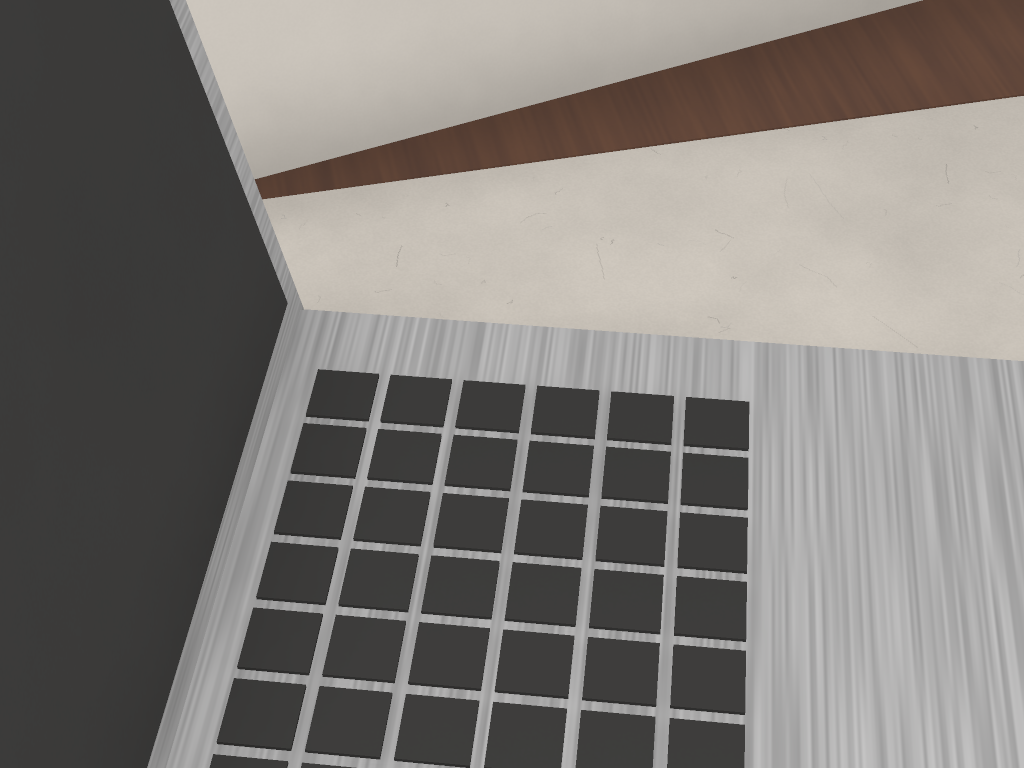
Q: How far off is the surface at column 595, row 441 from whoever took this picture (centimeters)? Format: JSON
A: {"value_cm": 40.2}
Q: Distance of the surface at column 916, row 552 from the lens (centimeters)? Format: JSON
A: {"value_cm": 37.7}
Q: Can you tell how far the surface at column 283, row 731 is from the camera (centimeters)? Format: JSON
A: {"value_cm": 34.4}
